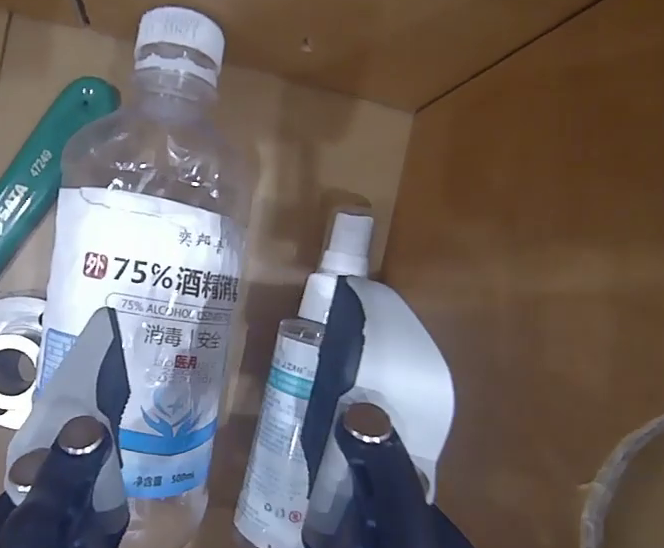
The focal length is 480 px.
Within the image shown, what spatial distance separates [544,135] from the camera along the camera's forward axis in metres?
0.143

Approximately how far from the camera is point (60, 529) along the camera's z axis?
0.061m

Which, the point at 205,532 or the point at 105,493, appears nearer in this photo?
the point at 105,493

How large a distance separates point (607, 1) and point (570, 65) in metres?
0.016

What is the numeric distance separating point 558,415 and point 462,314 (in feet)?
0.155

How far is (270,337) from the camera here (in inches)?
8.28

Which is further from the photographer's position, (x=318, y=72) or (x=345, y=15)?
(x=318, y=72)

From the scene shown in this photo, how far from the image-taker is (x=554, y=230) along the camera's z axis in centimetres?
13.2

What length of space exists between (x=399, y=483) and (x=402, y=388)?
23mm

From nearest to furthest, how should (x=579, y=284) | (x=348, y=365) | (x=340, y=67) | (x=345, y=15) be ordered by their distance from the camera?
(x=348, y=365) → (x=579, y=284) → (x=345, y=15) → (x=340, y=67)

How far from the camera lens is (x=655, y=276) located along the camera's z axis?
104mm

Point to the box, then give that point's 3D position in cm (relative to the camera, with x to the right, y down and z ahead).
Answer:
[506, 160], at (5.0, -3.2, 15.6)

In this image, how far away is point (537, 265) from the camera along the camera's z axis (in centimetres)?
13.4

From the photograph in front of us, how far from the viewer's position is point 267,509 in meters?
0.172

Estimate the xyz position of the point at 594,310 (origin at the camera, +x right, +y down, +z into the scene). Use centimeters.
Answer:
(5.6, 0.9, 11.5)

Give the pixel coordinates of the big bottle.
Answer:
(156, 209)

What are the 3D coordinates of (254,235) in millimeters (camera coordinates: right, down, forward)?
(-35, -16, 208)

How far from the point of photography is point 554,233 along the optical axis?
131 millimetres

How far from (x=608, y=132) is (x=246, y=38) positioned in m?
0.122
